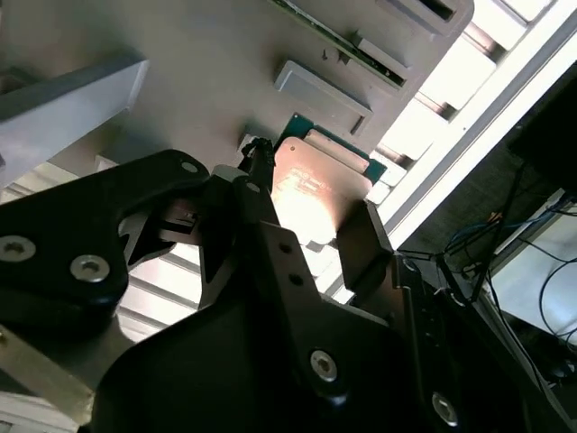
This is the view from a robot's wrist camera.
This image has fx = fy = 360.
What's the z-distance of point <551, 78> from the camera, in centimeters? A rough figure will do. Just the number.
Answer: 21
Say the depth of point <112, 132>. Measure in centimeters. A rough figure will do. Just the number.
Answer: 22
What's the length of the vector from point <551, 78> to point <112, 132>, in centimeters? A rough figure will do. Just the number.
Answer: 27
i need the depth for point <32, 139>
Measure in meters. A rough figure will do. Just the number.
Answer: 0.12
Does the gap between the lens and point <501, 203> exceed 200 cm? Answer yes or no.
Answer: No
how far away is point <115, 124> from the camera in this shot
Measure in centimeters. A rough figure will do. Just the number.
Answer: 22
